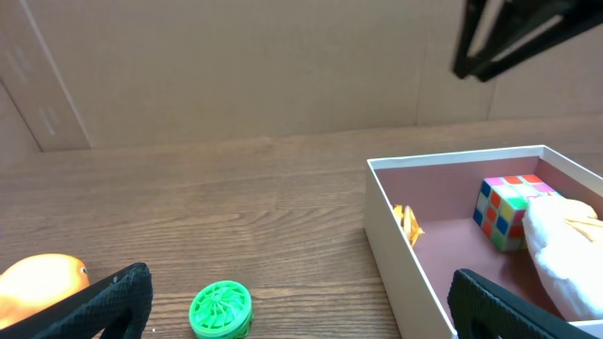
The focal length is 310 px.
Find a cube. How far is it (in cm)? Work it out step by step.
Position in the image: (507, 192)
Edges: (489, 237), (528, 174)
Size in pixels = √((528 - 489)² + (237 - 174)²) = 74 px
Real size ≈ 8.1 cm
Distance = focal length × real size / size in pixels = 310 × 8.1 / 74 = 33.9 cm
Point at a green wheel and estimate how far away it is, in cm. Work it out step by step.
Position in the image: (220, 314)
Edges: (189, 309), (252, 309)
Size in pixels = 252 - 189 = 63 px
Real size ≈ 5.3 cm
Distance = focal length × real size / size in pixels = 310 × 5.3 / 63 = 26.1 cm
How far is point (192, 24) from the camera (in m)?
0.50
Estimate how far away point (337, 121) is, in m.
0.60
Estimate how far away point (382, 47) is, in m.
0.53
